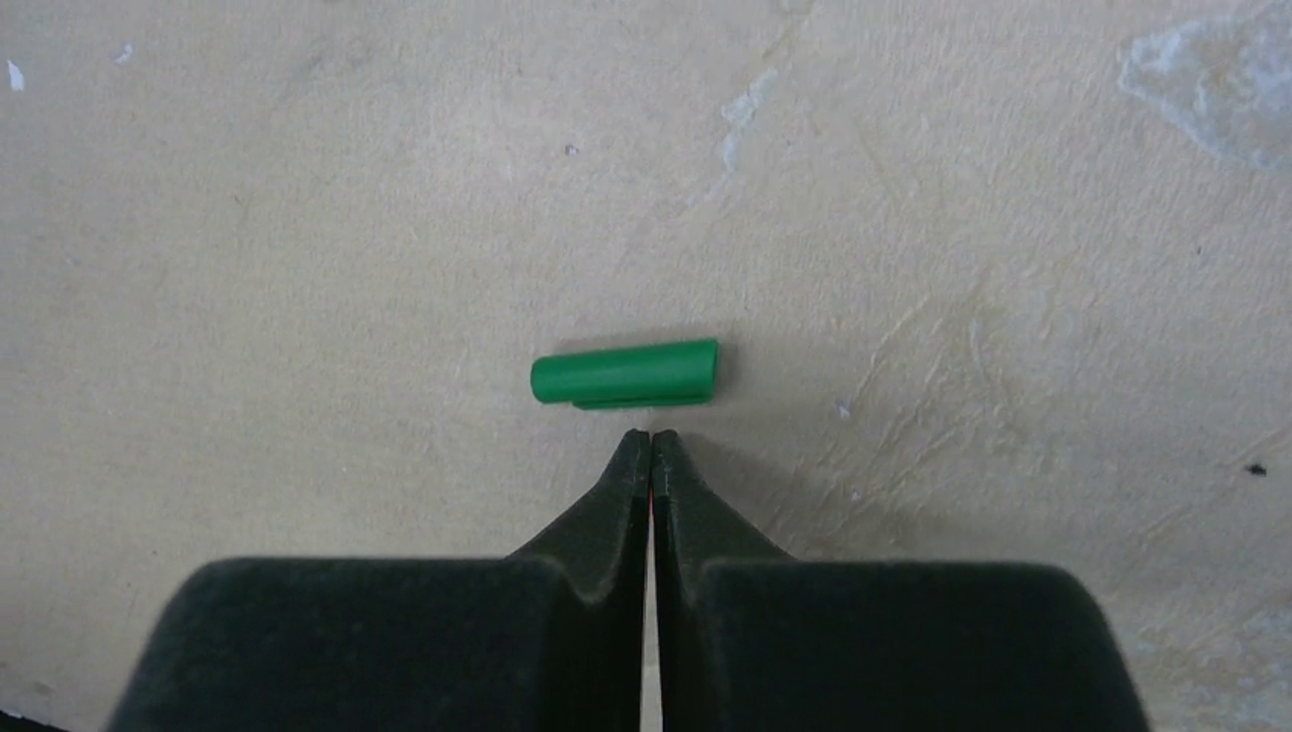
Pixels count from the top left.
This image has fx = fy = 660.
what length is the small green plastic cap
I need it in inches. Number only.
Answer: 1.6
Is the small green plastic cap small enough across to fit a 1 inch opening?
Answer: Yes.
